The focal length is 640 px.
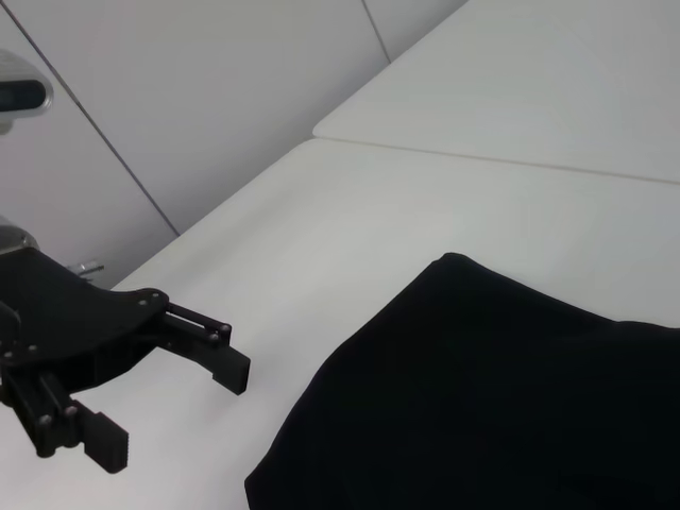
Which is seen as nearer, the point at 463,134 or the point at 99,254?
the point at 463,134

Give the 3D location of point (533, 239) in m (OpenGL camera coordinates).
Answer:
(0.135, 0.013, -0.466)

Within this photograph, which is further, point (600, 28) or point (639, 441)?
point (600, 28)

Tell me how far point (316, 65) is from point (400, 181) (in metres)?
0.331

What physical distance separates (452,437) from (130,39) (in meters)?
0.619

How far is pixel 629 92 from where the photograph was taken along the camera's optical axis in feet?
1.840

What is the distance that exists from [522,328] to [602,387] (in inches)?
2.82

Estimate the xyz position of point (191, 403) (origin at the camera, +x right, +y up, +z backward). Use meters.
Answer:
(-0.120, -0.113, -0.502)

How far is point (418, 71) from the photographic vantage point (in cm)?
84.1

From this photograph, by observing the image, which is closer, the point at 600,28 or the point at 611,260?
the point at 611,260

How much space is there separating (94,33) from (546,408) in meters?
0.648

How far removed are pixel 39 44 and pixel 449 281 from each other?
53.7 centimetres

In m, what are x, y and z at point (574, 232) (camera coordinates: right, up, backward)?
(0.159, 0.018, -0.452)

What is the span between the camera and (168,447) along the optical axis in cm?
47.1

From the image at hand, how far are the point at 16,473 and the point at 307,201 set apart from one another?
0.368 metres

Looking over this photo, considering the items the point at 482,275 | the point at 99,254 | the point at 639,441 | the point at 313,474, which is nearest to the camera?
the point at 639,441

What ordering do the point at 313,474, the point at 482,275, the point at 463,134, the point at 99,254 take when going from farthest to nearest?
the point at 99,254
the point at 463,134
the point at 482,275
the point at 313,474

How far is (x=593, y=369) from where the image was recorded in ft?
1.134

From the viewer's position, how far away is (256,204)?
0.753 m

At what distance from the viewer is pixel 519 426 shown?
34.1 centimetres

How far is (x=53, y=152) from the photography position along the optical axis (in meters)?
0.749

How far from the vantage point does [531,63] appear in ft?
2.297

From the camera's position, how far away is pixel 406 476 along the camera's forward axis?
34.7 centimetres
